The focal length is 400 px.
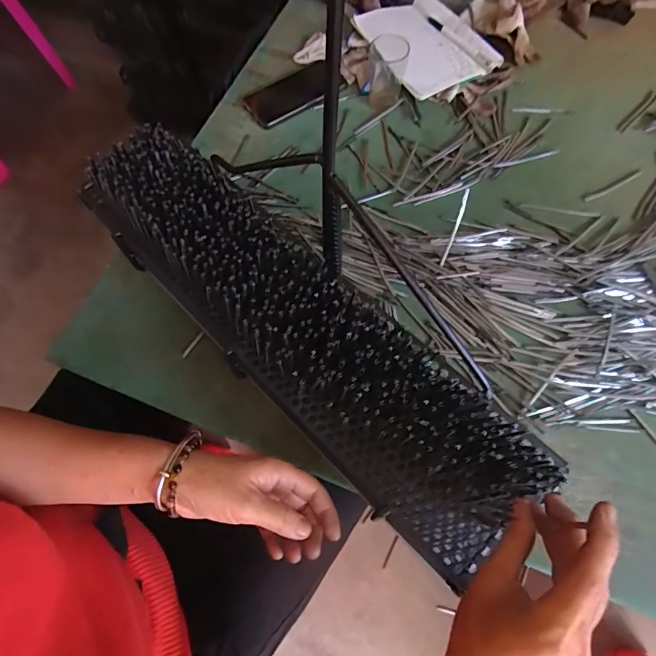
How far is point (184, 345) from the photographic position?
1.650 feet

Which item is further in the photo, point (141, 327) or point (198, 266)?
point (141, 327)

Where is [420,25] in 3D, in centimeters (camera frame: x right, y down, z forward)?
(15.3, -50.0, 70.2)

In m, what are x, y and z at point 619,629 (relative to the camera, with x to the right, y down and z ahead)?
(0.666, 0.690, 0.889)

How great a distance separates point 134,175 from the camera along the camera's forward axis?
46.3cm

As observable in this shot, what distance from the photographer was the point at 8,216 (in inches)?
57.80

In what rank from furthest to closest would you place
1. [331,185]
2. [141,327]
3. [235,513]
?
[141,327] → [331,185] → [235,513]

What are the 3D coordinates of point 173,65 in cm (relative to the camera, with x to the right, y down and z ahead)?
(-47.3, -79.7, 127.8)

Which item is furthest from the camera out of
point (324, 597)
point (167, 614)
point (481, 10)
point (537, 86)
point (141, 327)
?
point (324, 597)

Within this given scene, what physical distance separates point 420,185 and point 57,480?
0.557 meters

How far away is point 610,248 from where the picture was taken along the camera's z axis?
1.792ft

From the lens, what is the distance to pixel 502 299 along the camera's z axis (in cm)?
52.1

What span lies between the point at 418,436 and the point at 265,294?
19.3 cm

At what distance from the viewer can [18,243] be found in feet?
4.603

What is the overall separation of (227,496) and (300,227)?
39.0cm

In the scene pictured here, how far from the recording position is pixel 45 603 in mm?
246

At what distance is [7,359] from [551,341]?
140.9 cm

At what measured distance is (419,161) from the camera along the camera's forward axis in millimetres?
625

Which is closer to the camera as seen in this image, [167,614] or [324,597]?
[167,614]

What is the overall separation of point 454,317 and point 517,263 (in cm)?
11.6

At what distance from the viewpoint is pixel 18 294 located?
52.33 inches

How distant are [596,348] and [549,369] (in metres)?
0.063

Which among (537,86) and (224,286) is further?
(537,86)
